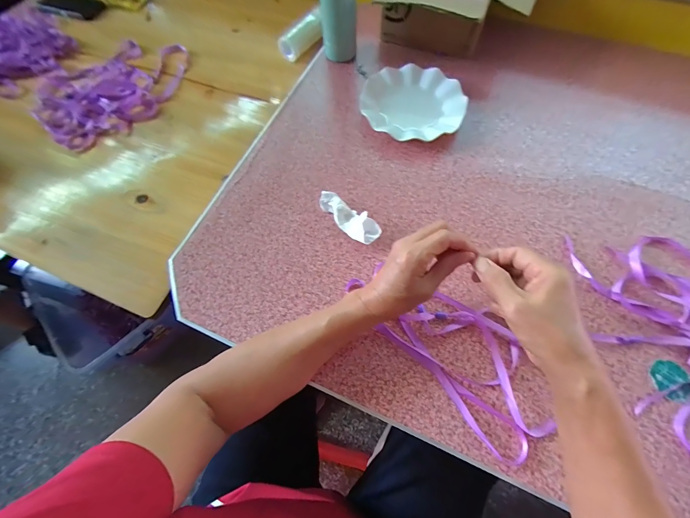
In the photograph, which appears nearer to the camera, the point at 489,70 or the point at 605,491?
the point at 605,491

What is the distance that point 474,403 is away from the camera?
0.346 metres

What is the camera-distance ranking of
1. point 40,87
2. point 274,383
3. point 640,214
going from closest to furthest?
point 274,383 → point 640,214 → point 40,87

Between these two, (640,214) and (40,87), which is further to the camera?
(40,87)

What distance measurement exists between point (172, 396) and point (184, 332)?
915mm

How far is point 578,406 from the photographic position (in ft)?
0.755

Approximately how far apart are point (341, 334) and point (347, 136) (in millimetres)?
351

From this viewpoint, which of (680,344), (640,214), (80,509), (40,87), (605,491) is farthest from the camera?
(40,87)

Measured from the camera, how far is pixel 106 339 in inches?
40.37

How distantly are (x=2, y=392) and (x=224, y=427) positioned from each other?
4.510 feet

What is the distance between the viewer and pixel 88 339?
1059 millimetres

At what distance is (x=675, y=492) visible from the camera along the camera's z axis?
0.306 m

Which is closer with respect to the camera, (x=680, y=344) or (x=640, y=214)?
(x=680, y=344)

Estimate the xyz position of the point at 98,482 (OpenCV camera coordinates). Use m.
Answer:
(-0.184, 0.167, 0.216)

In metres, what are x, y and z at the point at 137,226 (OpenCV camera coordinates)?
(-0.458, -0.071, 0.638)

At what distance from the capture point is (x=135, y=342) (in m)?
0.887

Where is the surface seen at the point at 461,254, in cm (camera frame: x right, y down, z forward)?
(12.2, -0.5, 30.4)

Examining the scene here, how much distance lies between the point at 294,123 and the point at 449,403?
0.505 meters

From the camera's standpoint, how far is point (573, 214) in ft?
1.451

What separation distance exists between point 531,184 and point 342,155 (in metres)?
0.309

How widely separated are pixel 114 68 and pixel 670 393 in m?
0.997

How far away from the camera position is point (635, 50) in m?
0.589

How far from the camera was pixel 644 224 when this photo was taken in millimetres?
435
